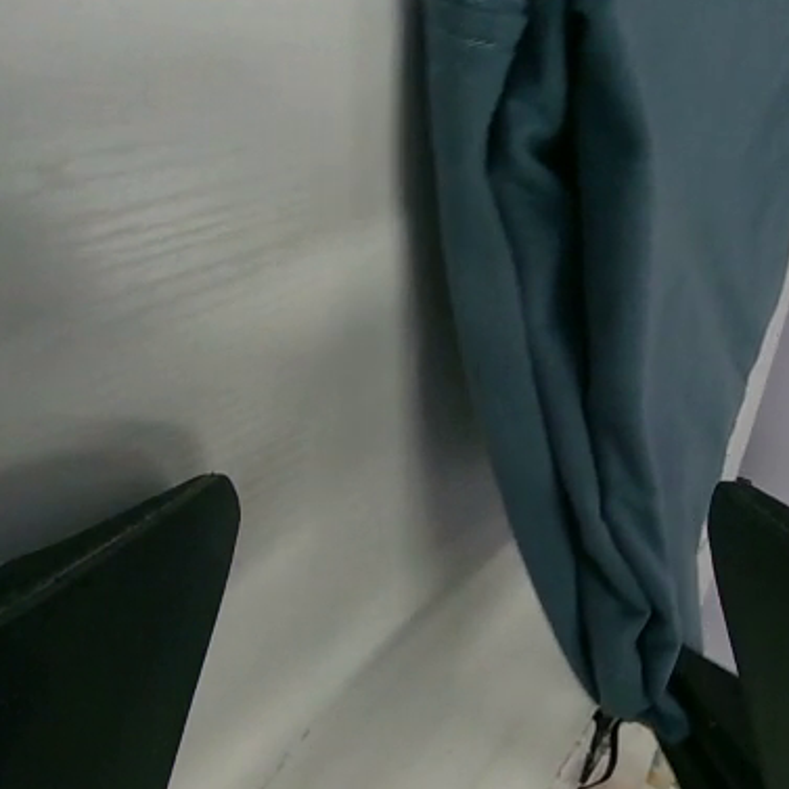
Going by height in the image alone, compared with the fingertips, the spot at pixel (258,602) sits lower.
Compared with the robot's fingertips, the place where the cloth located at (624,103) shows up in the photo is higher.
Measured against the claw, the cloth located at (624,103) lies right.
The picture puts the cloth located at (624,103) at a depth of 6.4 in.
